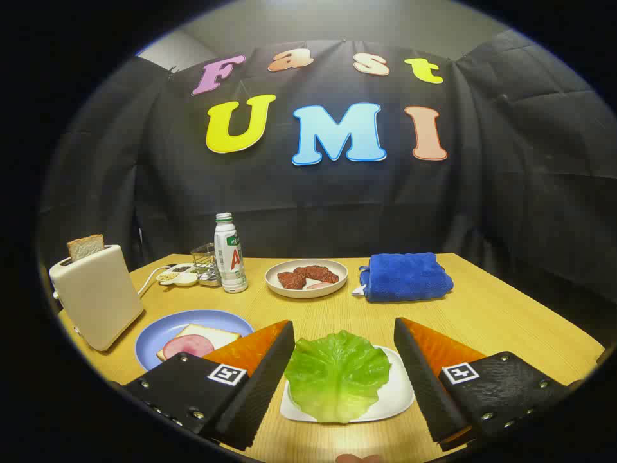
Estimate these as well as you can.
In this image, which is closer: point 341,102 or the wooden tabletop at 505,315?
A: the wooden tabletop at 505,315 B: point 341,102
A

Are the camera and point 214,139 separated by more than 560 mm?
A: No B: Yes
B

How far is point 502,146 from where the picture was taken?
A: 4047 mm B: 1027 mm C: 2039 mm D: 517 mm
D

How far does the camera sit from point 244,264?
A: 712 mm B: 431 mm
A

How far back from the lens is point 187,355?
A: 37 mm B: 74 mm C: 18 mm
B

